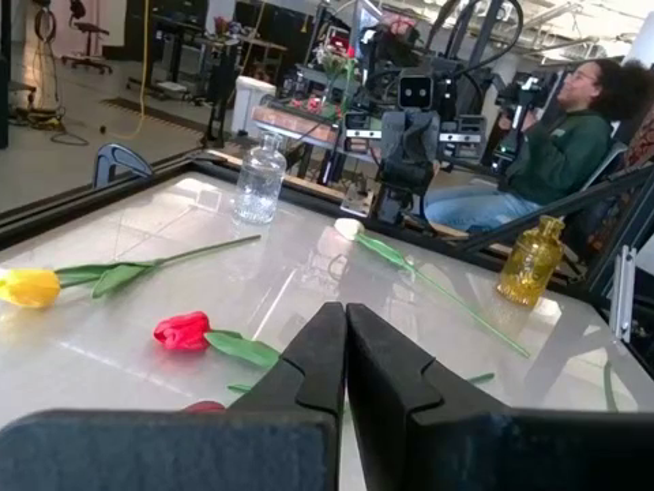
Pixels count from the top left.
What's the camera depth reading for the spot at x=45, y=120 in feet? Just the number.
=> 11.7
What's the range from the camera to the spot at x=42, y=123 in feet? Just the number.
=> 11.6
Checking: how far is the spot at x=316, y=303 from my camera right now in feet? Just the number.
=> 1.6
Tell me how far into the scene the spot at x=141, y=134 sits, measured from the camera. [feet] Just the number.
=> 13.1
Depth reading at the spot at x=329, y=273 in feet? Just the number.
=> 1.9
